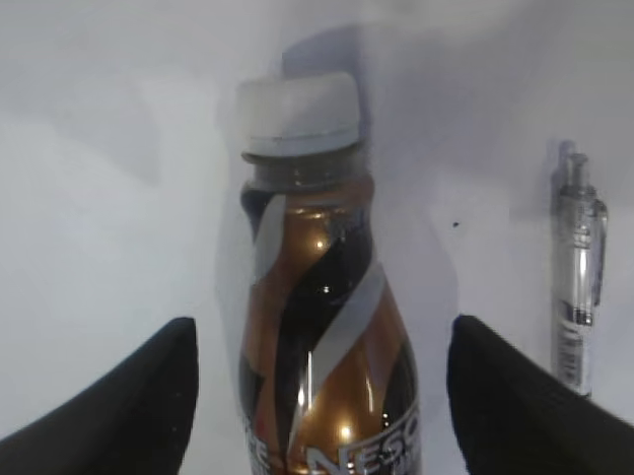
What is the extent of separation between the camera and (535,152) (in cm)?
16.3

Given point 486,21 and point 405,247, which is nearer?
point 486,21

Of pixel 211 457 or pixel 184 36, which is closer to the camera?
pixel 184 36

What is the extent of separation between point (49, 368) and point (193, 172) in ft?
0.319

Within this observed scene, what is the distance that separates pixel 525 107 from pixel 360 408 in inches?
4.11

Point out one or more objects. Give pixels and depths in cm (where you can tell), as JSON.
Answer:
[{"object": "coffee bottle", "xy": [319, 329], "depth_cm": 13.1}, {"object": "clear pen", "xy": [576, 288]}]

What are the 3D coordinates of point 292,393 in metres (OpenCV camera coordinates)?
(-0.007, 0.042, 0.136)

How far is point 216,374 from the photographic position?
0.194 m

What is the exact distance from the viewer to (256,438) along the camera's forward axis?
147mm

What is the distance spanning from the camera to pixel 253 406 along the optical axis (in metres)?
0.145

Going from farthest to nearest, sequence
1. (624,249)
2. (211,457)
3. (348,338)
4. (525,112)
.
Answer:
(211,457), (624,249), (525,112), (348,338)

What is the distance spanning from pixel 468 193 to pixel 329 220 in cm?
6.6

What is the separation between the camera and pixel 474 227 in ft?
0.569

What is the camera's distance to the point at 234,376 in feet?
0.640

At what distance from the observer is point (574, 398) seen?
0.279ft

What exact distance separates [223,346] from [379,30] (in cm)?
12.3

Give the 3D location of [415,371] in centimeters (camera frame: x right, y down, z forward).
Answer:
(3.0, 4.1, 15.5)

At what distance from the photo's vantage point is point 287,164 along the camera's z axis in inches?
4.81
